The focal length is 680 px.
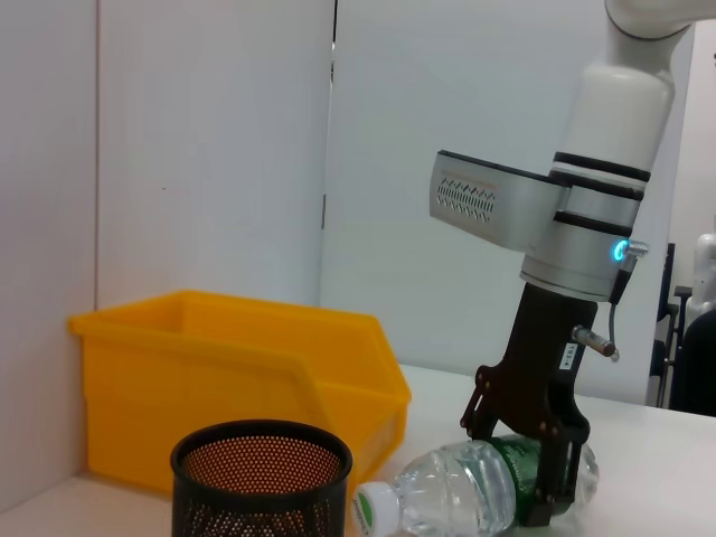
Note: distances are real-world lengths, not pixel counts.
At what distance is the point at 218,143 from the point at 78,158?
172 mm

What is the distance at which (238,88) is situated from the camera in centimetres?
64.4

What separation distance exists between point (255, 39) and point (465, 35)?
0.246 m

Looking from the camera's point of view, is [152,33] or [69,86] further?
[152,33]

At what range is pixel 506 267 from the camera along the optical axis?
2.570 feet

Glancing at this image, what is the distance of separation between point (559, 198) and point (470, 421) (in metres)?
0.173

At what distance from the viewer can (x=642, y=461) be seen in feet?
1.938

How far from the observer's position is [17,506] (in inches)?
17.72

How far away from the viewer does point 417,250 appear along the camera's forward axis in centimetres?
81.8

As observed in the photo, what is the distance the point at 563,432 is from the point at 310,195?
18.92 inches

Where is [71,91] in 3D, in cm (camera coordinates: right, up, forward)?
(-18.4, 12.0, 45.5)

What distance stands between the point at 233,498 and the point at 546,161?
58.6 centimetres

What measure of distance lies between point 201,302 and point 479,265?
1.157 ft

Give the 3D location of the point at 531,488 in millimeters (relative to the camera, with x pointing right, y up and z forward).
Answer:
(114, -136, 432)

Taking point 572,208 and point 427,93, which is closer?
point 572,208

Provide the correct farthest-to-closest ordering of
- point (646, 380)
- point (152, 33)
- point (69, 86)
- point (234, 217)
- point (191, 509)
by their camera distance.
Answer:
point (646, 380), point (234, 217), point (152, 33), point (69, 86), point (191, 509)

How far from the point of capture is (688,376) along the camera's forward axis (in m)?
1.365

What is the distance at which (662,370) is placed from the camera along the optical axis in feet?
7.534

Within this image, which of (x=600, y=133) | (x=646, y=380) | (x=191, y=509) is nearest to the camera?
(x=191, y=509)

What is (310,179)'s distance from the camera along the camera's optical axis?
0.813 metres

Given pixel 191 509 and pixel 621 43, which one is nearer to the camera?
pixel 191 509

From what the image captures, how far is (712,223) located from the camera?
7.987ft

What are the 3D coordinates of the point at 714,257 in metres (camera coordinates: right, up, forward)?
(1.172, 0.045, 2.216)
